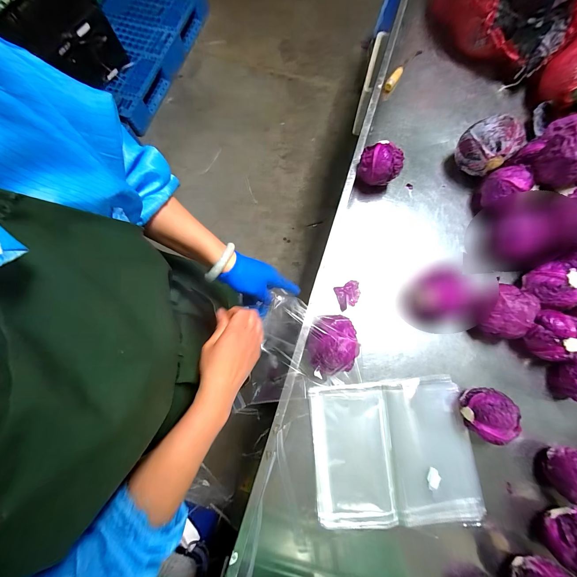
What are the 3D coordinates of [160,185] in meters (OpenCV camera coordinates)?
(-0.172, -0.139, 0.351)

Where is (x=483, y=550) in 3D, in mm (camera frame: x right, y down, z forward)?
(401, 538, 535)

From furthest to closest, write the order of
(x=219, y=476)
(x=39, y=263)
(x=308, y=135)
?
(x=308, y=135), (x=219, y=476), (x=39, y=263)

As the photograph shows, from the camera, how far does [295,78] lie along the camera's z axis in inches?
65.75

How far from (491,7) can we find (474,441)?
42.04 inches

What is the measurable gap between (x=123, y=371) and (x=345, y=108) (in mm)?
1887

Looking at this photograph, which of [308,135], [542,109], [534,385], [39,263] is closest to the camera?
[39,263]

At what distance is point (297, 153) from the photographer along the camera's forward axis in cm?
158.1

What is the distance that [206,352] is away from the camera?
0.359 m

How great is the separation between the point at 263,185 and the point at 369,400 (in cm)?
134.8

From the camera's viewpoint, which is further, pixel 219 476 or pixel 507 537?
pixel 219 476

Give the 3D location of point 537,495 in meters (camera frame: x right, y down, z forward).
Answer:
(0.537, 0.447, 0.563)

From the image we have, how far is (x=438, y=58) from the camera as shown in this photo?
812mm

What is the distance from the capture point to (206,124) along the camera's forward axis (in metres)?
1.635

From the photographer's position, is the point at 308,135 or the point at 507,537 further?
the point at 308,135

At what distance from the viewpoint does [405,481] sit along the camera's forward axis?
54.7 cm

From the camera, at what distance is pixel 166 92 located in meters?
1.632

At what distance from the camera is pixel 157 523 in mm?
289

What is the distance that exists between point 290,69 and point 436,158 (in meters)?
1.435

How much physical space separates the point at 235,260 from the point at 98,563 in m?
0.352

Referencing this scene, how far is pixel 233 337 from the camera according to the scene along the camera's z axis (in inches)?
14.22

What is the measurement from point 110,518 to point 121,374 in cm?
18.3

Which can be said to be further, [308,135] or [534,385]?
[308,135]
